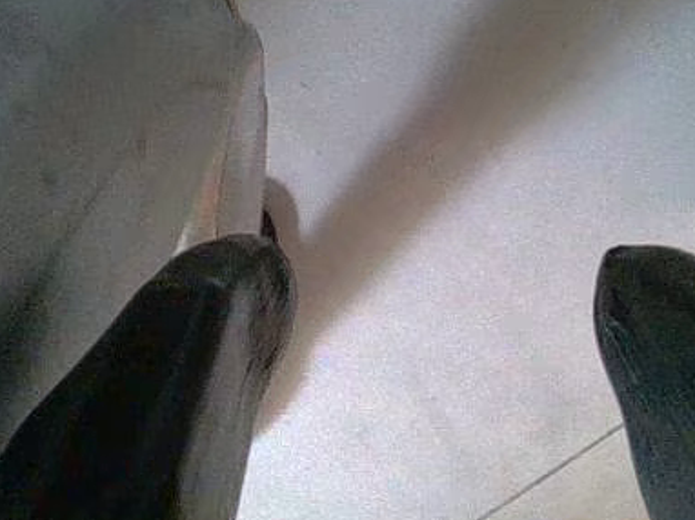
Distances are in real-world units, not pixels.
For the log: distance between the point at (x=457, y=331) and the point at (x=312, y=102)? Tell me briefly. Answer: approx 210 mm
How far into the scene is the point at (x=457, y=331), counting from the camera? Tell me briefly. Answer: Depth: 581 mm.
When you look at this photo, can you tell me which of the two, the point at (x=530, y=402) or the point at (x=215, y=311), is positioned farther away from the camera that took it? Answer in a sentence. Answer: The point at (x=530, y=402) is more distant.
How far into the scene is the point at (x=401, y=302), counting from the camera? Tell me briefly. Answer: Approximately 573 mm.
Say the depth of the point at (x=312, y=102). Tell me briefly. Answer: 537 mm or so.
